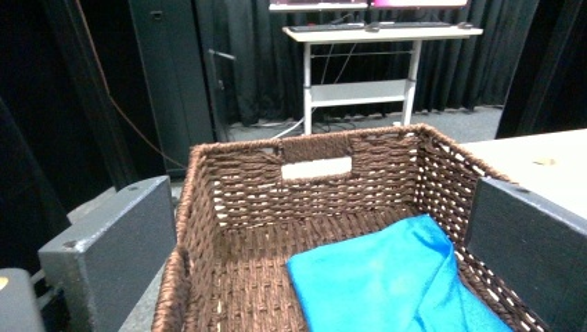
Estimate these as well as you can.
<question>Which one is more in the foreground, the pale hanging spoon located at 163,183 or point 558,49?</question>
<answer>not in this picture</answer>
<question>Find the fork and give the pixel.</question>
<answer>not in this picture</answer>
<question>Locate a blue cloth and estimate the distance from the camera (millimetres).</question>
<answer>384,284, 273 millimetres</answer>
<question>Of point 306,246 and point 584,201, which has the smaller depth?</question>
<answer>point 306,246</answer>
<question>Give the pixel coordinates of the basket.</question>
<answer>319,201</answer>
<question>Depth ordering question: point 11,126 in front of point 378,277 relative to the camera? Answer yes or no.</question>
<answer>no</answer>
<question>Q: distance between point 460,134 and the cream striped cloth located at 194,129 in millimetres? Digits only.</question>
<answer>no cream striped cloth visible</answer>
